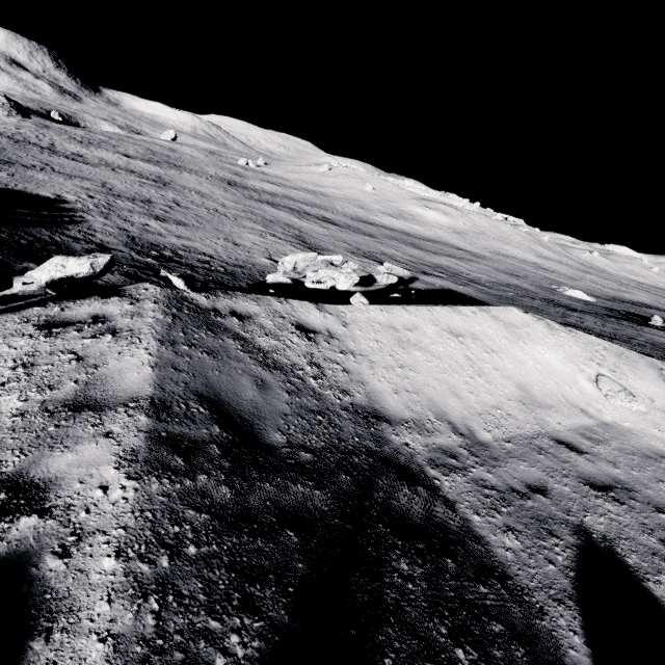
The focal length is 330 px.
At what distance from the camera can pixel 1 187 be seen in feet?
87.1

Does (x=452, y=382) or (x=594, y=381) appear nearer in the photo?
(x=452, y=382)

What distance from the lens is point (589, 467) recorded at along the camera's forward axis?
608 cm

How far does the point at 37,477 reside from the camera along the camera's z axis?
2.89m

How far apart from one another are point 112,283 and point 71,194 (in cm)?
2307

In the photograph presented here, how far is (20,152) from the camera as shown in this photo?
134 feet

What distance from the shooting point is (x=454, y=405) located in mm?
6602

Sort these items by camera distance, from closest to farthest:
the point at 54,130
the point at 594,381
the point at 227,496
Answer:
1. the point at 227,496
2. the point at 594,381
3. the point at 54,130

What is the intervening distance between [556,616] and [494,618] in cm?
88

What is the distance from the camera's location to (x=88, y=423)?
351 centimetres

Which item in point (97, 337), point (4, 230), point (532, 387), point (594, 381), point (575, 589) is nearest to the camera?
point (575, 589)

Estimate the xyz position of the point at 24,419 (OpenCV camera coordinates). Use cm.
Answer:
(-333, 94, 359)

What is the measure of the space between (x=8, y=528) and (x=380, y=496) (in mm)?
3472

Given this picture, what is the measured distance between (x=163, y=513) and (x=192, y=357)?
2442mm

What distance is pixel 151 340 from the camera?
15.5 feet

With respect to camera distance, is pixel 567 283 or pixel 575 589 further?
pixel 567 283

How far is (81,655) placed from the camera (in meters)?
1.90

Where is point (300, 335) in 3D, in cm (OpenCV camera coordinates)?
(-63, 5, 666)

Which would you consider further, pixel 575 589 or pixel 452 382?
pixel 452 382

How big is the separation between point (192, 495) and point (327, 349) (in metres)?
3.96

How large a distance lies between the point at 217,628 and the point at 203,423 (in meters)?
2.04

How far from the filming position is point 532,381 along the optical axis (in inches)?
321

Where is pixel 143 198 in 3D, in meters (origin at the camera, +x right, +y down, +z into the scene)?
(-20.93, -14.82, 36.91)
